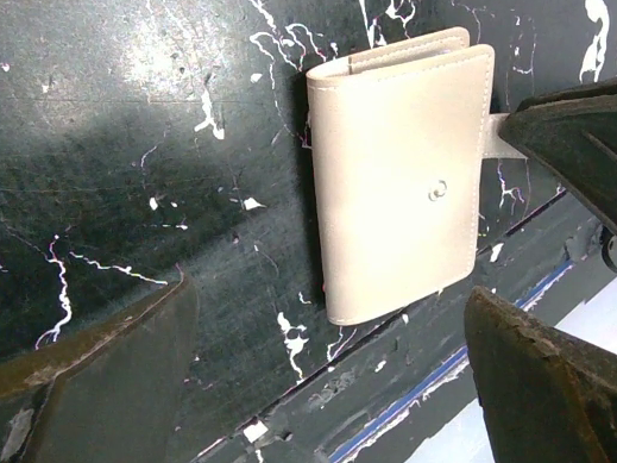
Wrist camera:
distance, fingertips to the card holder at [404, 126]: 3 in.
